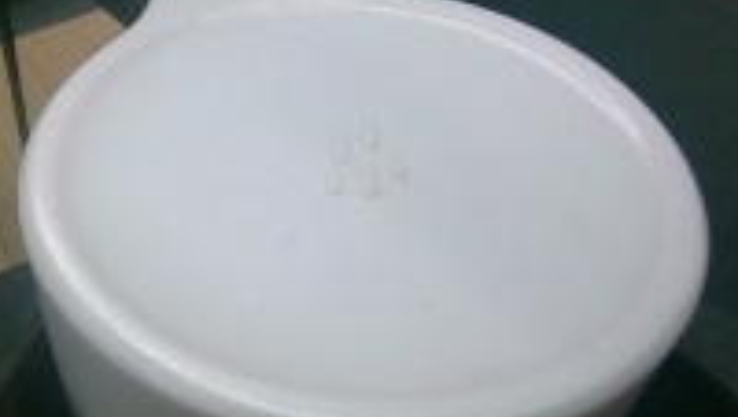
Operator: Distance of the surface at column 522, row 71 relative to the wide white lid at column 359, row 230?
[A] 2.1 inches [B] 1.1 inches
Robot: [B]
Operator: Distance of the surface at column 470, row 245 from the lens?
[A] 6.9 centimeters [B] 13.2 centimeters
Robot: [A]
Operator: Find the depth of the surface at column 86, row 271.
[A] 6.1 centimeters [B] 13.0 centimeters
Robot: [A]
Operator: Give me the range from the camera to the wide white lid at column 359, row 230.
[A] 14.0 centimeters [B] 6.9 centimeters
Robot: [B]
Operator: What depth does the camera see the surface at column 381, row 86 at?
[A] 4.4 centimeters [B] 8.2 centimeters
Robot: [B]
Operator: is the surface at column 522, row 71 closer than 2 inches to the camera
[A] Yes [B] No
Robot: [B]
